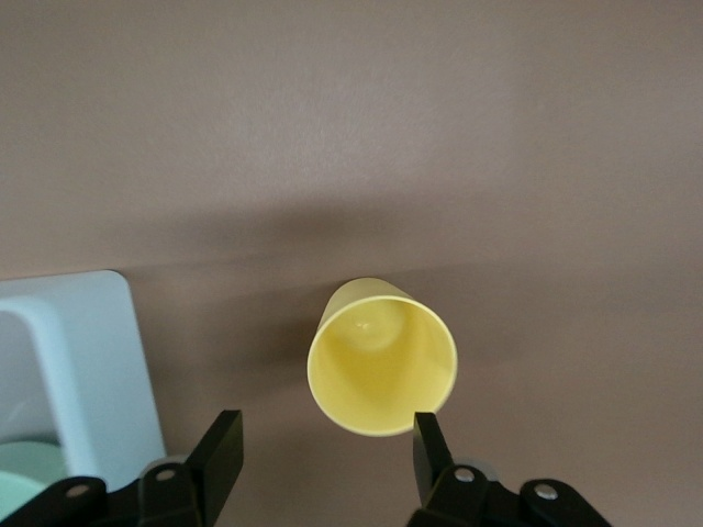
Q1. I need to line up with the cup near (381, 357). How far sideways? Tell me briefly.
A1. That's 0.028 m right.

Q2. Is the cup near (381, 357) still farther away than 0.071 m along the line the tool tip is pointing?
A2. yep

